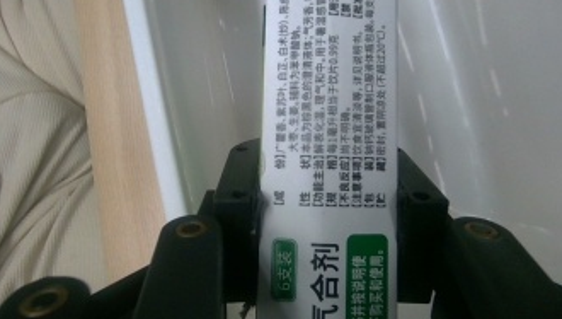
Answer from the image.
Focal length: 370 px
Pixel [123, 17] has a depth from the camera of 265 mm.
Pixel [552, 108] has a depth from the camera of 243 mm.
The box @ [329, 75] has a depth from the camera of 82 mm.
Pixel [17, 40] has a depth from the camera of 313 mm.
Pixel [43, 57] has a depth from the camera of 314 mm.
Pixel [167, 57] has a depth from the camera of 139 mm.
